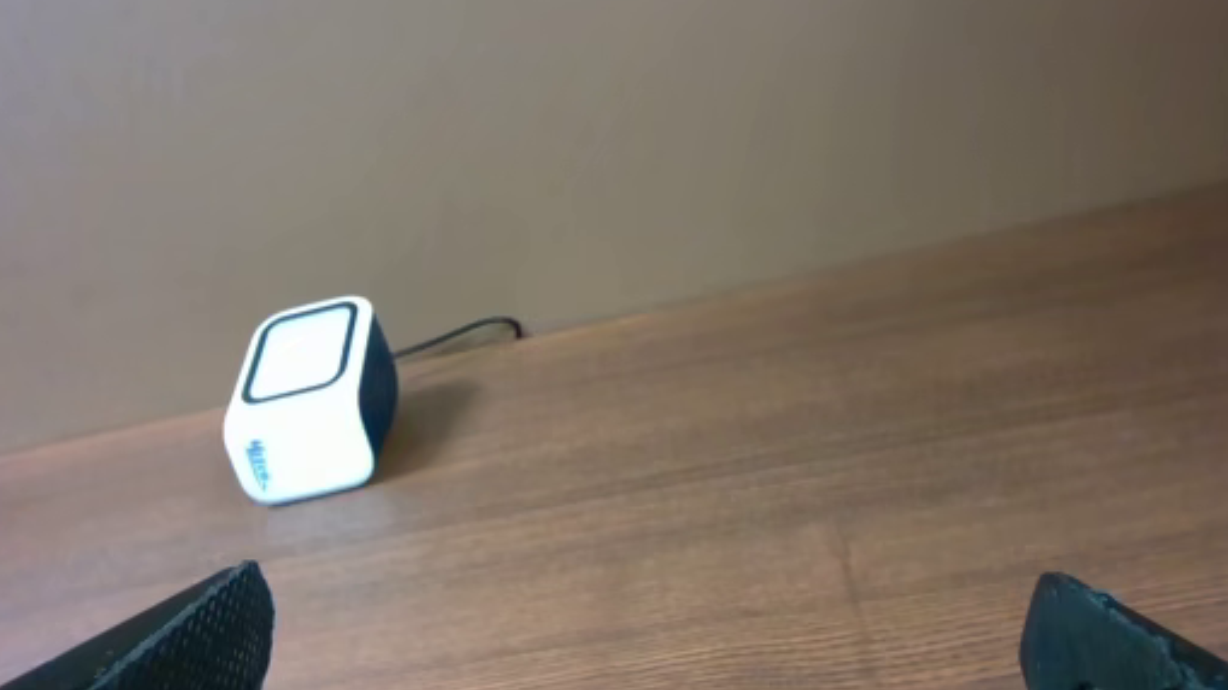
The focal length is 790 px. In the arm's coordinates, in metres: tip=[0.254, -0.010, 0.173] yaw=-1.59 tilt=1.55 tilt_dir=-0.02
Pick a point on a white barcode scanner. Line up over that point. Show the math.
White barcode scanner: at (312, 399)
Spot straight below the gripper: below the picture
Error right in the picture ≈ -0.243 m
Error up in the picture ≈ 0.341 m
Picture right, in the arm's axes = (cos(yaw), sin(yaw)) = (cos(-1.59), sin(-1.59)) = (-0.019, -1.000)
Picture up, in the arm's axes = (-sin(yaw), cos(yaw)) = (1.000, -0.019)
Move = error right × picture right + error up × picture up = -0.243 × (-0.019, -1.000) + 0.341 × (1.000, -0.019) = (0.346, 0.237) m
Target = tip + move = (0.254, -0.010) + (0.346, 0.237) = (0.600, 0.227) m
Length of the move = √(0.346² + 0.237²) = 0.419 m
Lined up already (within 0.02 m)? 0.419 ≥ 0.02, so no
